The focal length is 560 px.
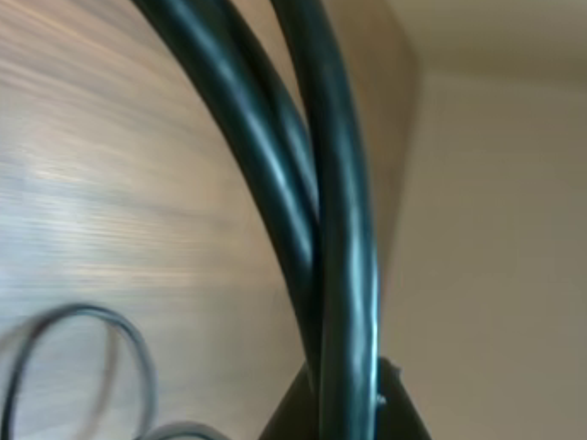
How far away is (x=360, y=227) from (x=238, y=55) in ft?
0.088

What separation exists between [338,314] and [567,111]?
0.952m

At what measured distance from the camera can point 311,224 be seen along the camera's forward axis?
73 mm

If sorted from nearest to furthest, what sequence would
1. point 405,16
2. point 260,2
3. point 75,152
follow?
1. point 75,152
2. point 260,2
3. point 405,16

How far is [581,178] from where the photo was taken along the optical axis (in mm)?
864

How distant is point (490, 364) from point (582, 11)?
0.557 meters

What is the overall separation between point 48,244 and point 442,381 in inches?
29.89

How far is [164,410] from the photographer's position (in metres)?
0.436

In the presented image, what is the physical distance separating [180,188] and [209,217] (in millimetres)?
47

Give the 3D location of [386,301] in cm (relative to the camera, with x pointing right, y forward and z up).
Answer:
(16.4, 97.0, -14.1)

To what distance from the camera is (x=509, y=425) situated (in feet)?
2.859

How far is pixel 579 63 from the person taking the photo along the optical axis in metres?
0.796

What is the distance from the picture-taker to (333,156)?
70 mm

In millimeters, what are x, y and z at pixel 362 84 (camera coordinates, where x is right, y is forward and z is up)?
(89, 694, 173)

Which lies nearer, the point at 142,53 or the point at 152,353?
the point at 142,53

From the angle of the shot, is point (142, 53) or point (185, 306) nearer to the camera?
point (142, 53)

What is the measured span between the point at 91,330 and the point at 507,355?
2.379 ft

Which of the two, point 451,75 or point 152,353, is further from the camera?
point 451,75

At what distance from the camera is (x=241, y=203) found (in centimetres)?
48.3

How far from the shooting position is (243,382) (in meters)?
0.543

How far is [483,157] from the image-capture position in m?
0.930

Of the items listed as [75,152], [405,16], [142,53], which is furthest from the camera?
[405,16]

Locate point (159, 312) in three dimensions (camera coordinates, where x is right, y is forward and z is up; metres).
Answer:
(-0.094, 0.408, -0.065)
